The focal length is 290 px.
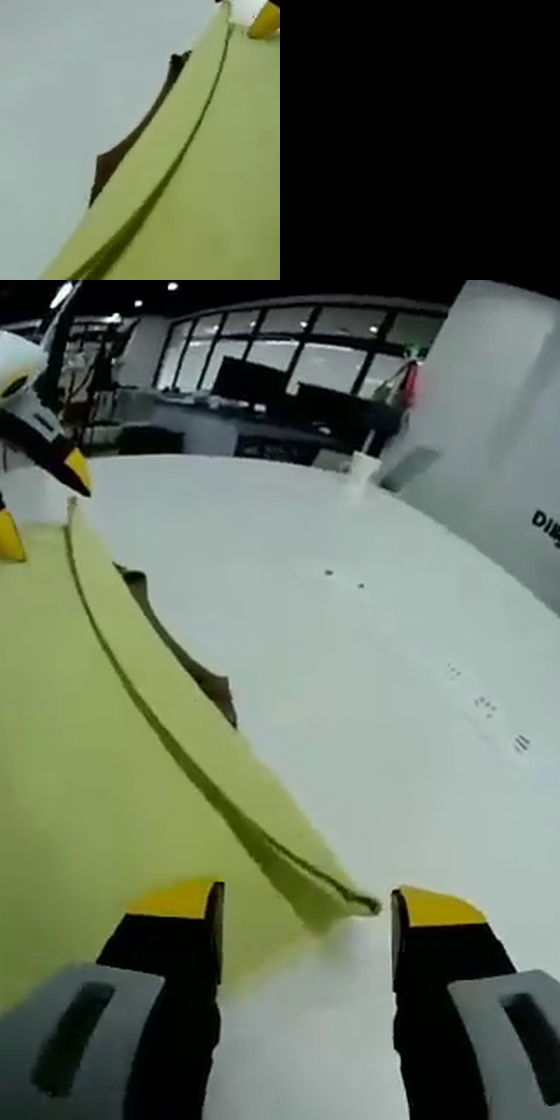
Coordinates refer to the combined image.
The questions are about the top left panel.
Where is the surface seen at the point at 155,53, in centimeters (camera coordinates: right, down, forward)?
(1.9, -8.8, 28.9)

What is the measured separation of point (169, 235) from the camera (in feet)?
0.479

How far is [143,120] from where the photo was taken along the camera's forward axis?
0.215m

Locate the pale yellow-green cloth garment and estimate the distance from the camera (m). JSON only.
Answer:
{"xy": [276, 205], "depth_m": 0.151}

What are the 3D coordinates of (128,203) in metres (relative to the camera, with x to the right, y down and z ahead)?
(-0.006, 0.035, 0.159)

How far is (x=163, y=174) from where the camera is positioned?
172 mm

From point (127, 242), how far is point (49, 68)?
224mm

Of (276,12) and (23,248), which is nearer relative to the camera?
(23,248)

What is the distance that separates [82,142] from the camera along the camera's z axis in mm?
213

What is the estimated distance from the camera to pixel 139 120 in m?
0.220

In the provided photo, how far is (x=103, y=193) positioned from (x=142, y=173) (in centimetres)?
2.6

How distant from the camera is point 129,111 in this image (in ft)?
0.751

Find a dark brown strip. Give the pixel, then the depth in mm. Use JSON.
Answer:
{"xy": [134, 136], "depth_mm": 205}

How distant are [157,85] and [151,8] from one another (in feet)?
0.636

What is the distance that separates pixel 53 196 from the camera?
0.180 meters

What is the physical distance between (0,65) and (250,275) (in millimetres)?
352

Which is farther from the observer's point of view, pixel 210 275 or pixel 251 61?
pixel 251 61

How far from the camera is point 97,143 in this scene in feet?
0.685

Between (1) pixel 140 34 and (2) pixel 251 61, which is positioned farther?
(1) pixel 140 34
